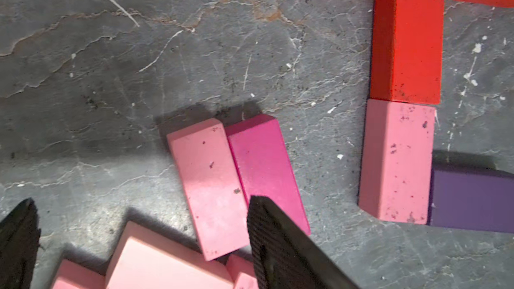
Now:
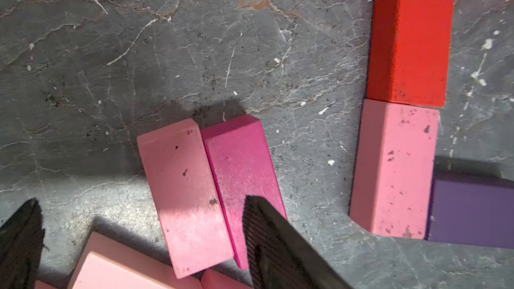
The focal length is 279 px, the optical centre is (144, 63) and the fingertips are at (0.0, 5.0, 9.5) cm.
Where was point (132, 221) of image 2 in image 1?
[163, 211]
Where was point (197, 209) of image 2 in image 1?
[223, 197]
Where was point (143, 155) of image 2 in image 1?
[173, 151]
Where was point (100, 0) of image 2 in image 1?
[132, 14]
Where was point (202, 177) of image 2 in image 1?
[227, 169]
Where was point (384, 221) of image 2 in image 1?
[389, 208]
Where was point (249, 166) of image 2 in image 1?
[268, 160]
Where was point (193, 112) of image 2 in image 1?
[216, 112]
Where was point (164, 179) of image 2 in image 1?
[193, 171]
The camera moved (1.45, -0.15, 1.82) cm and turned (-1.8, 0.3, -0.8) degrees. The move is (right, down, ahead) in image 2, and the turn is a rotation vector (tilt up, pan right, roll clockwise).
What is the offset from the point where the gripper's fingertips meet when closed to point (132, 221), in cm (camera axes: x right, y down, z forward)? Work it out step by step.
In image 1: (163, 211)
Lens distortion: small
Corrected for the turn = (163, 211) rotated by (1.8, -0.3, 0.8) degrees = (159, 200)
Shift in x = 159 - 132 = 27 px
Pixels from centre = 159 - 144 = 15 px
Depth = (focal length * move right - pixels from centre * move ahead) / shift = (279 * 1.45 - 15 * 1.82) / 27 = (404.55 - 27.3) / 27 = 377.25 / 27 = 14.0 cm
Right of the camera ~ -0.6 cm
Down from the camera ~ 7.4 cm
From the fingertips = (right, down, depth) - fingertips = (-0.6, 7.4, 14.0) - (0.0, 5.0, 9.5) = (-0.6, 2.4, 4.5) cm
Between the fingers? no
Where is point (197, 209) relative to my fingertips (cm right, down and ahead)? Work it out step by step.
In image 1: (223, 197)
Lens distortion: small
Corrected for the turn = (223, 197) rotated by (1.8, -0.3, 0.8) degrees = (219, 187)
Shift in x = 219 - 197 = 22 px
Pixels from centre = 219 - 144 = 75 px
Depth = (focal length * move right - pixels from centre * move ahead) / shift = (279 * 1.45 - 75 * 1.82) / 22 = (404.55 - 136.5) / 22 = 268.05 / 22 = 12.2 cm
Right of the camera ~ 2.3 cm
Down from the camera ~ 6.0 cm
From the fingertips = (right, down, depth) - fingertips = (2.3, 6.0, 12.2) - (0.0, 5.0, 9.5) = (2.3, 1.0, 2.7) cm
Between the fingers? no
